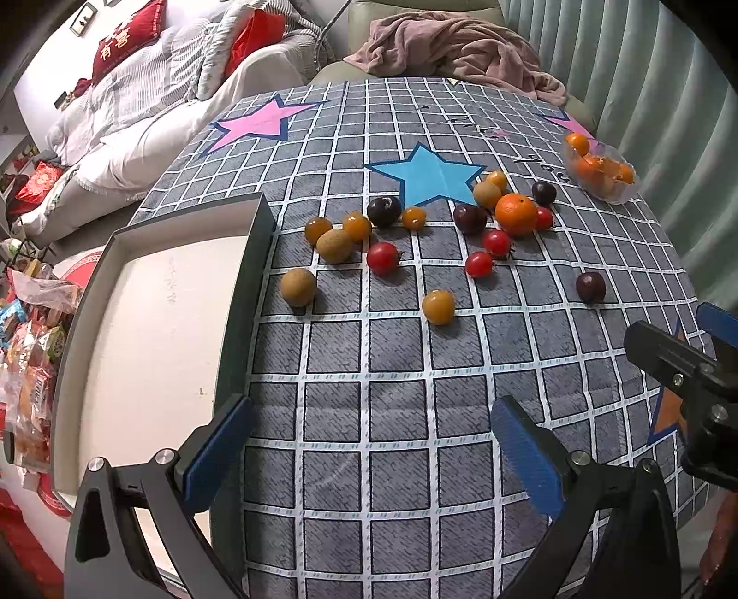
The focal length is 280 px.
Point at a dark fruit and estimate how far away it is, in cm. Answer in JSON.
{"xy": [383, 211], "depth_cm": 21.3}
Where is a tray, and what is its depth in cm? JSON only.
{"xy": [157, 344], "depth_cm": 18.3}
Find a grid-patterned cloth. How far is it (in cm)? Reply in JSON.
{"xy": [380, 487], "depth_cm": 14.1}
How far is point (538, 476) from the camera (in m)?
0.064
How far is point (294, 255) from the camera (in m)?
0.220
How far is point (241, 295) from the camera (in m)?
0.174
